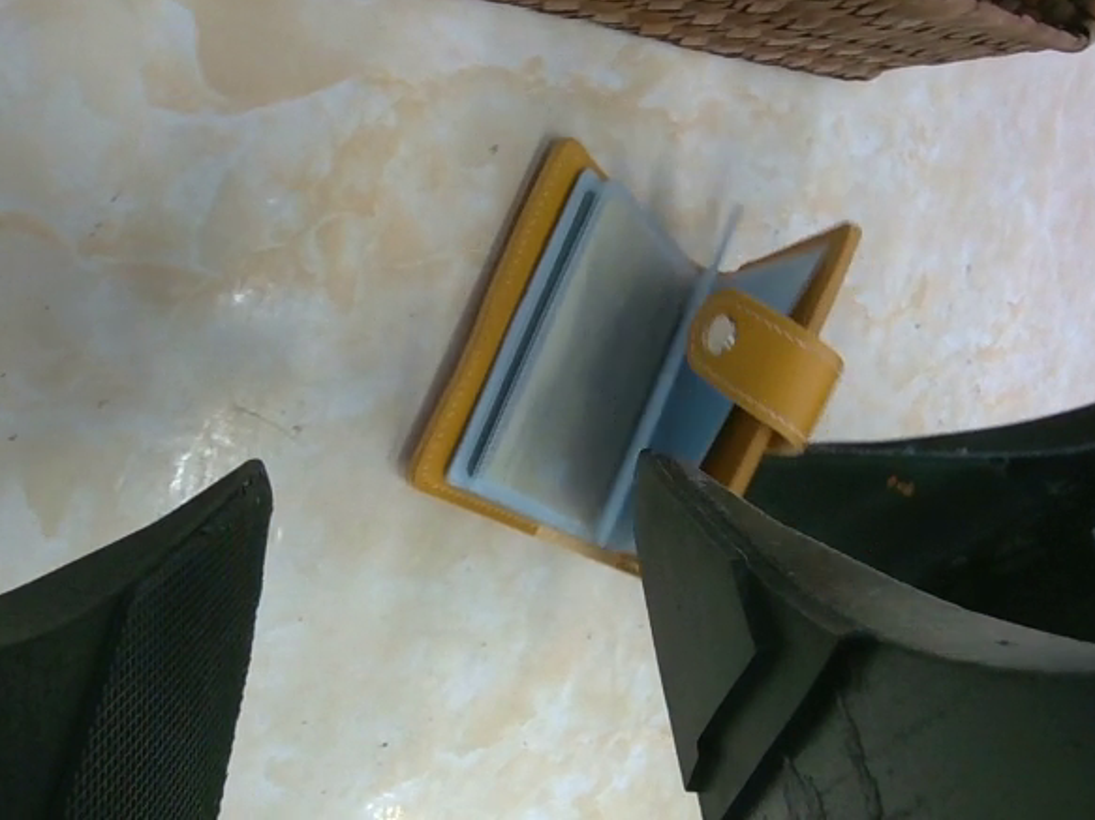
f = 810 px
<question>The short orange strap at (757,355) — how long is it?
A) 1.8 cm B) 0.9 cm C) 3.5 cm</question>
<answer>C</answer>
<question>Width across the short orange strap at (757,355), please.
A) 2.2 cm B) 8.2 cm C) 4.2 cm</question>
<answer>A</answer>
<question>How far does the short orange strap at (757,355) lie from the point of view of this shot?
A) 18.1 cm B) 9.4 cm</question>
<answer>A</answer>
